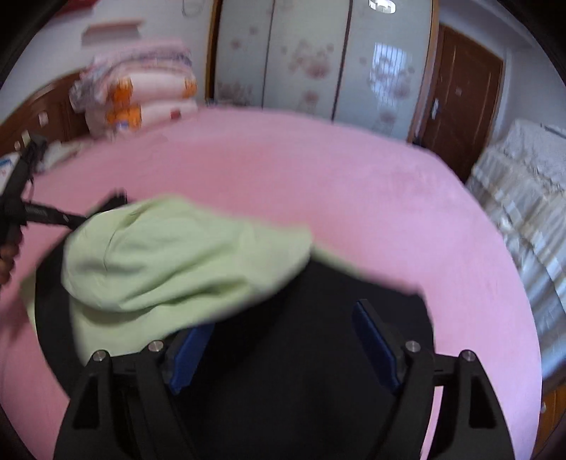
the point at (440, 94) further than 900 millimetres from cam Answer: Yes.
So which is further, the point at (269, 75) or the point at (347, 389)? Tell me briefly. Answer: The point at (269, 75) is further away.
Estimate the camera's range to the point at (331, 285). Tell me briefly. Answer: Estimated at 240 millimetres.
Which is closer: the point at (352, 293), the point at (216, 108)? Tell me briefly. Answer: the point at (352, 293)
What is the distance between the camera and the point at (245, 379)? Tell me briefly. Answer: It's roughly 154 millimetres from the lens.
